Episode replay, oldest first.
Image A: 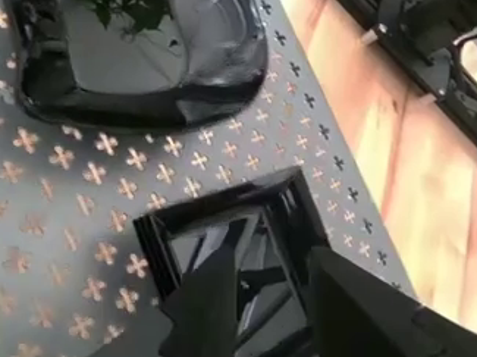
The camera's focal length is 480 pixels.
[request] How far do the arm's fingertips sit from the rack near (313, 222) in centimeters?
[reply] 5.8 cm
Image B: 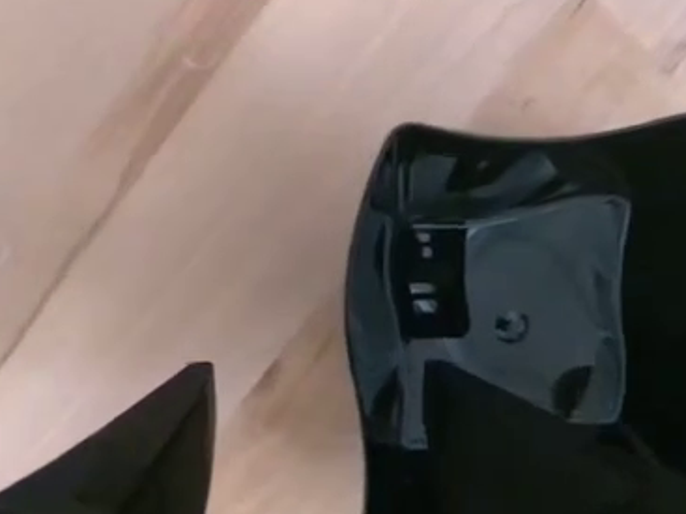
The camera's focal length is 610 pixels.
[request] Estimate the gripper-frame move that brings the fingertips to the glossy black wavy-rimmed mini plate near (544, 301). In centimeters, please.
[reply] Right by 3.5 cm / up by 2.0 cm / back by 0.5 cm
